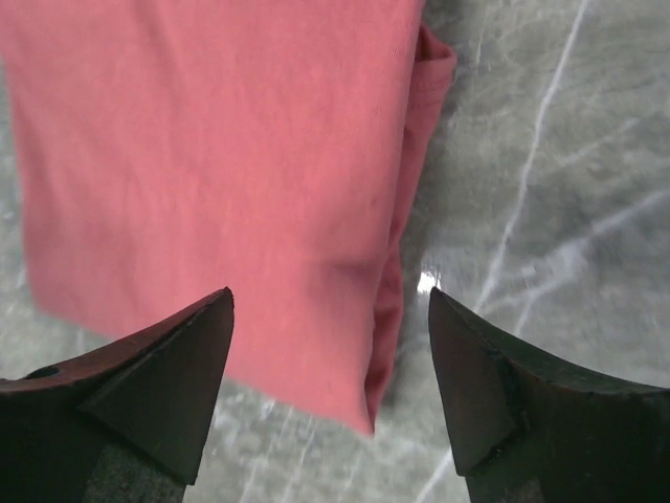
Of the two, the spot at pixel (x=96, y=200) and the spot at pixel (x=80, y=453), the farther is the spot at pixel (x=96, y=200).
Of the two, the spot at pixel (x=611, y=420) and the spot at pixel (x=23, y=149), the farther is the spot at pixel (x=23, y=149).
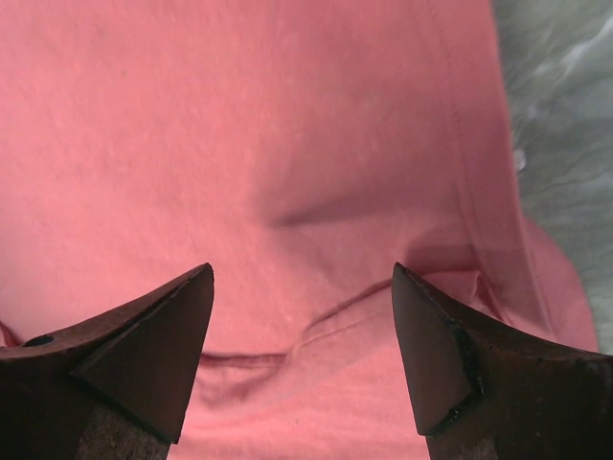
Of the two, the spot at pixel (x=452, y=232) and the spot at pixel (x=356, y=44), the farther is the spot at pixel (x=452, y=232).
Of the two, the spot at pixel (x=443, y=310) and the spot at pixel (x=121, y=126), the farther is the spot at pixel (x=121, y=126).
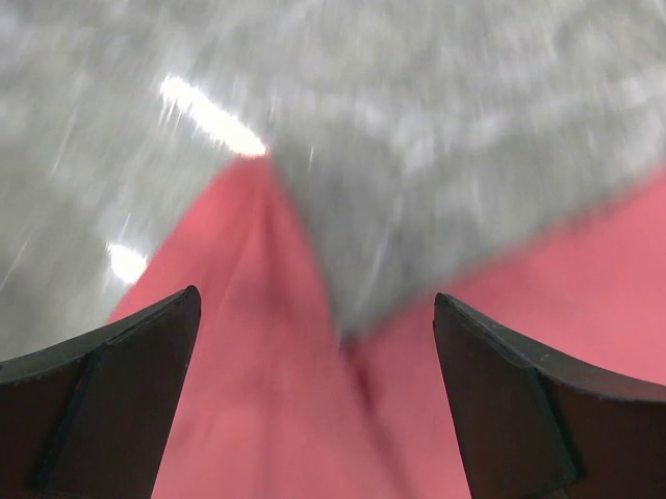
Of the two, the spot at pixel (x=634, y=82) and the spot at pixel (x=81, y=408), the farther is the spot at pixel (x=634, y=82).
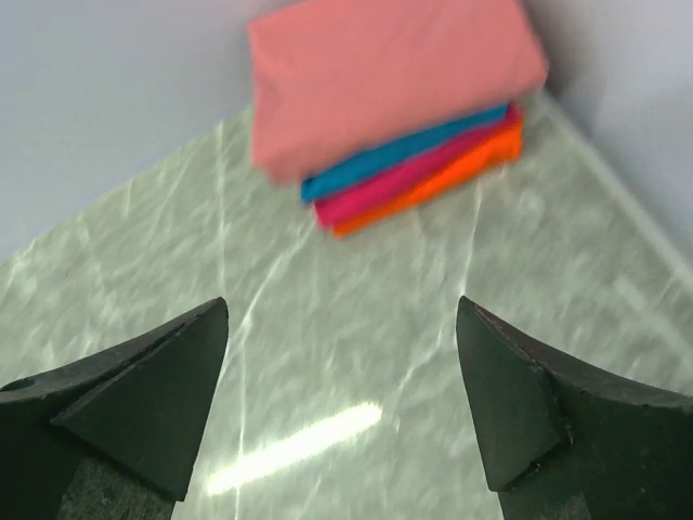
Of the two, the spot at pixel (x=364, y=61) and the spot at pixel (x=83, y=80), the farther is the spot at pixel (x=83, y=80).
